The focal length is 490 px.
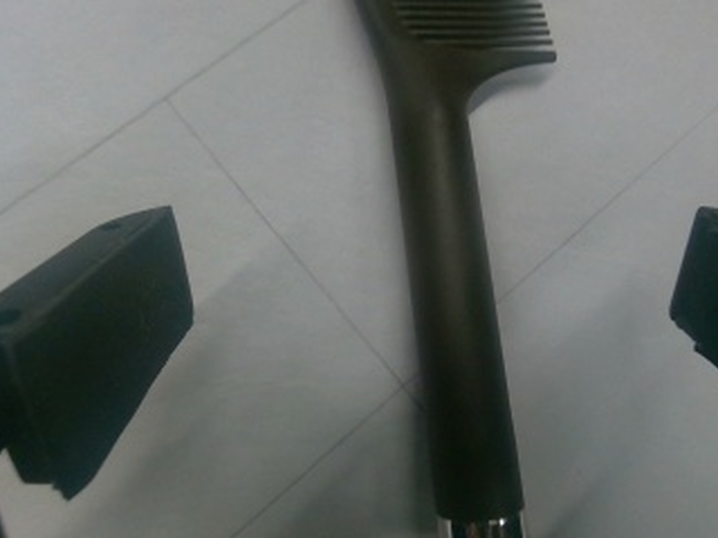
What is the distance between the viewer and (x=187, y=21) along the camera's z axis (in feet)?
0.422

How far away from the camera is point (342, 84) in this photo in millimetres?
127

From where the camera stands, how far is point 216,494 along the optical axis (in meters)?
0.115

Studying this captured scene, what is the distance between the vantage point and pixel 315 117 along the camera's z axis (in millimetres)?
126

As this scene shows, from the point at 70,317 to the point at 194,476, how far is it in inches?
2.63

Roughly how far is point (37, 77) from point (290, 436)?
0.108 meters

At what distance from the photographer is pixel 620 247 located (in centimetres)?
12.3

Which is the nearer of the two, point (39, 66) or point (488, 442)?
point (488, 442)

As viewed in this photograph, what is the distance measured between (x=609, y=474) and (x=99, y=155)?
149 millimetres

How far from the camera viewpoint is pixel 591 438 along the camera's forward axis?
0.117m

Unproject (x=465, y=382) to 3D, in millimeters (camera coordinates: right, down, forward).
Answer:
(23, 24, 101)

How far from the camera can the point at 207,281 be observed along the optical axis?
121 mm

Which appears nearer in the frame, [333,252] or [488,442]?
[488,442]

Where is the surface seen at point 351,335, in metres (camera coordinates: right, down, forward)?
(-0.002, 0.016, 0.120)

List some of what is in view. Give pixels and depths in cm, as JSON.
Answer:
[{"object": "white table", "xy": [146, 124], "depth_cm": 12.5}, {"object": "black comb", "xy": [458, 279], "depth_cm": 10.6}]

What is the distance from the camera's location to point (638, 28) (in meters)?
0.129

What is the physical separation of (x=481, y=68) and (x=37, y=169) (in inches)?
4.38
